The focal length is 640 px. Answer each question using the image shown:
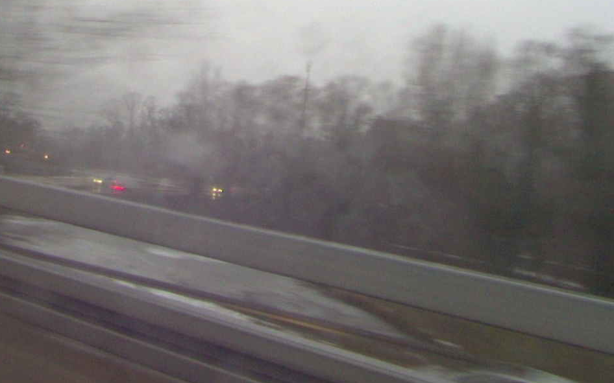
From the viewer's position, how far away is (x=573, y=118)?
1804 inches

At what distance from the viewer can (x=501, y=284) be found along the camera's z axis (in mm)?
54923

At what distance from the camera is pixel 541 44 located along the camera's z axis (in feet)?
173

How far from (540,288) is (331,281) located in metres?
16.4

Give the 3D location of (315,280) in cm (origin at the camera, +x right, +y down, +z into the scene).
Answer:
(46, 725, 5625)

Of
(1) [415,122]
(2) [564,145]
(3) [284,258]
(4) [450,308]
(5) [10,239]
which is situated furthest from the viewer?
(3) [284,258]

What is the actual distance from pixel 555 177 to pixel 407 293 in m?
13.9

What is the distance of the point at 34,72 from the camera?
9.76 m

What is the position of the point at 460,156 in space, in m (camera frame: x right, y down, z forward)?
(13.49, -3.16, 60.99)

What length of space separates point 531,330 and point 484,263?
56.1 feet

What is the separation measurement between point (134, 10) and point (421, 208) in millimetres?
56851

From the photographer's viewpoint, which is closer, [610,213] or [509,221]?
[610,213]

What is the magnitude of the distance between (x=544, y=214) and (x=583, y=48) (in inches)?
642

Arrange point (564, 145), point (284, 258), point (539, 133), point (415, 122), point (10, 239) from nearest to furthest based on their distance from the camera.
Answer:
point (10, 239), point (564, 145), point (539, 133), point (415, 122), point (284, 258)

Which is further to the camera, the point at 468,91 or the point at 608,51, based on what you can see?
the point at 468,91

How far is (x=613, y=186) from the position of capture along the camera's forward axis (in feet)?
151

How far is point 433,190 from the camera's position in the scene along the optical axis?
61.2 metres

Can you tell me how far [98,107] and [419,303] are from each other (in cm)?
4209

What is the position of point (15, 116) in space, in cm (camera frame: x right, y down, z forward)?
(-470, -115, 970)

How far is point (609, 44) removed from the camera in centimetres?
4582

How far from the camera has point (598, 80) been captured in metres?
46.4

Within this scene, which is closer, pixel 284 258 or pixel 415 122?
pixel 415 122

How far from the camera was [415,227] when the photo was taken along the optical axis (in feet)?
213
